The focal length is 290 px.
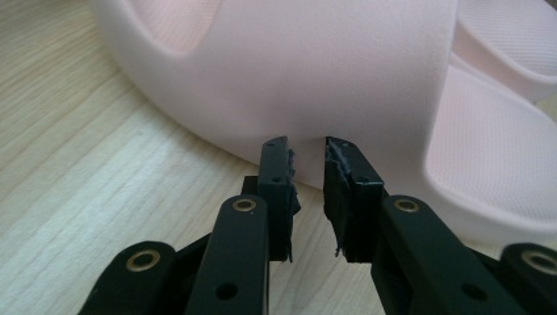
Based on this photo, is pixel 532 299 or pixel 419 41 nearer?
pixel 532 299

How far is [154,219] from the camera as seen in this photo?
4.59 inches

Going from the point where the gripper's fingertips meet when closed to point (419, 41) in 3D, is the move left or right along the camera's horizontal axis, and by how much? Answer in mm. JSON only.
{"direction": "right", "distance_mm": 30}

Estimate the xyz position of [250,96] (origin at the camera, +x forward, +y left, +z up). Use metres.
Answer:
(0.097, 0.010, 0.021)

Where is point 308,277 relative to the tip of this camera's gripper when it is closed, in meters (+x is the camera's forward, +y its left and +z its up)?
(0.014, -0.003, -0.051)

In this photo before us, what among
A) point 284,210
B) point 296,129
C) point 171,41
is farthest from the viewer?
point 171,41

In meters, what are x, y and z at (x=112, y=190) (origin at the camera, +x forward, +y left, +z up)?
(0.116, 0.068, -0.014)

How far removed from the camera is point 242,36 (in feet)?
0.28

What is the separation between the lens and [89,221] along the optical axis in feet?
0.36

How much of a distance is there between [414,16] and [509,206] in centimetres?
11.3

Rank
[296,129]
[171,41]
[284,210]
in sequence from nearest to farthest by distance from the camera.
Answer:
[284,210], [296,129], [171,41]

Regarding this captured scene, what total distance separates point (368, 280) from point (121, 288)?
0.367ft

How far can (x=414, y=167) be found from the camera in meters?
0.10

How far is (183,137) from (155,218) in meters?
0.04

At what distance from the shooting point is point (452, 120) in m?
0.17

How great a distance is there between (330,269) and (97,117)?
123 millimetres

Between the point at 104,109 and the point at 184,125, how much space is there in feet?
0.11

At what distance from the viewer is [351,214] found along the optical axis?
0.08 m

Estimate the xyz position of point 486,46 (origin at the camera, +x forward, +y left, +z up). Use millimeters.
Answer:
(190, -140, 75)

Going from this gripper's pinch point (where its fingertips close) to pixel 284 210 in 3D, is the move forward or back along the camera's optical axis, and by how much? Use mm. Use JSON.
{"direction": "back", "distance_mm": 33}

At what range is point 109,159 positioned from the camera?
11.9 cm

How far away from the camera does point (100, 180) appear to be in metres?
0.12

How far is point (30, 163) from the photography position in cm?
11.1

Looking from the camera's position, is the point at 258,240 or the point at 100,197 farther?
the point at 100,197

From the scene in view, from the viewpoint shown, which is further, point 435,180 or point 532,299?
point 435,180

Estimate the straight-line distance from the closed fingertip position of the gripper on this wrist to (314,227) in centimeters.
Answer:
3.8
